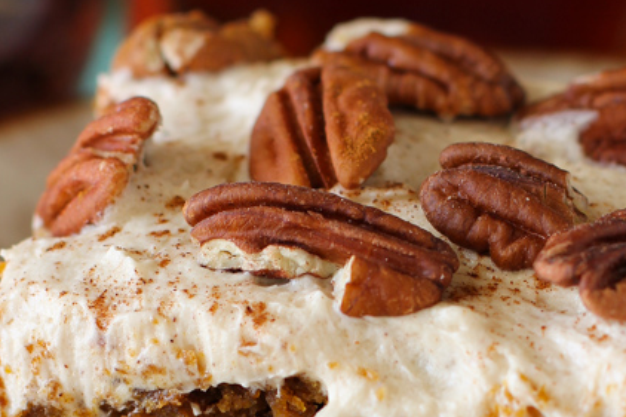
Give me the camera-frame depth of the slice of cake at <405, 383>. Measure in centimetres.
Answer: 24.3 centimetres.
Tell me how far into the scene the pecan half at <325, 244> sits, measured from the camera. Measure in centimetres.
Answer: 24.7 centimetres.
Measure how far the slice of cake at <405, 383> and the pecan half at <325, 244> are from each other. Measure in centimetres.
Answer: 1.6 centimetres.
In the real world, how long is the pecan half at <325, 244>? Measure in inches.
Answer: 1.1 inches.
